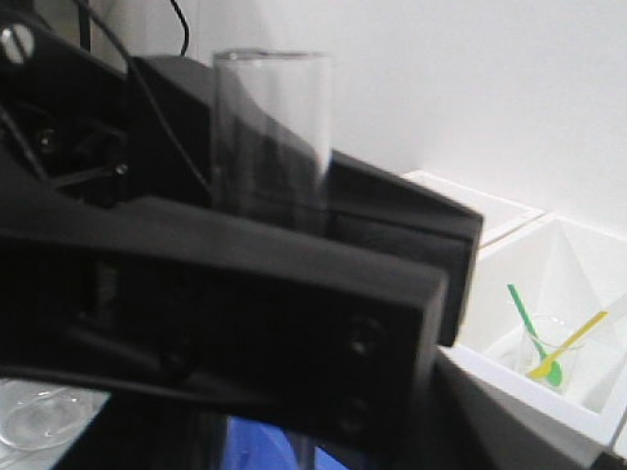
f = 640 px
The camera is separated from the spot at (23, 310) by 7.8 cm.
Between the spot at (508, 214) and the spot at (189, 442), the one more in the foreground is the spot at (189, 442).
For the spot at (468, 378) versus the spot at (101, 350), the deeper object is the spot at (468, 378).
